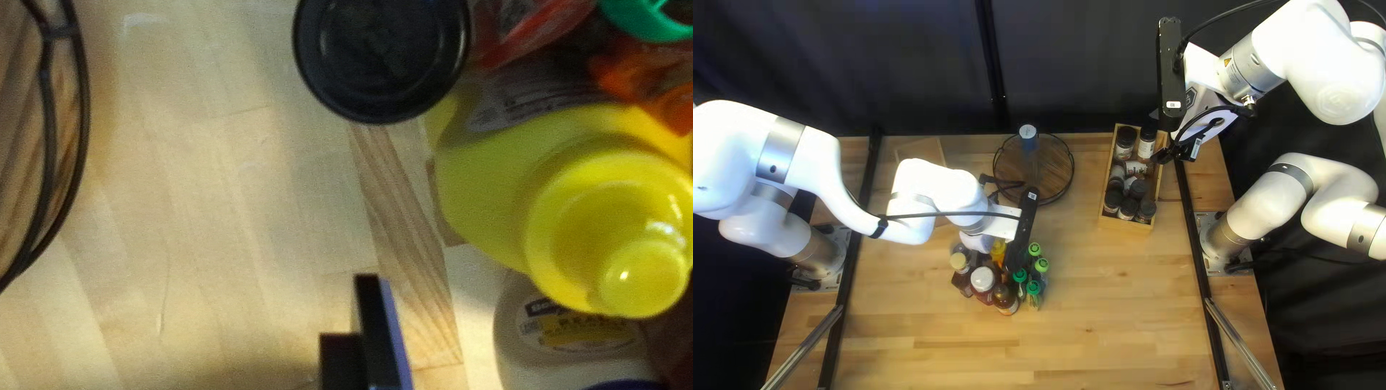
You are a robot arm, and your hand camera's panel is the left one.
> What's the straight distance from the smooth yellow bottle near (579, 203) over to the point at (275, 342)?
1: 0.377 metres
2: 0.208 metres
2
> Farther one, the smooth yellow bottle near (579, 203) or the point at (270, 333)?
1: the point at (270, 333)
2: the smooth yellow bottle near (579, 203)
1
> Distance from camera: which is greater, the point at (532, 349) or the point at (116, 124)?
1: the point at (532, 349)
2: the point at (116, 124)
2
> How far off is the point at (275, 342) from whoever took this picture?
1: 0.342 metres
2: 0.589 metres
1
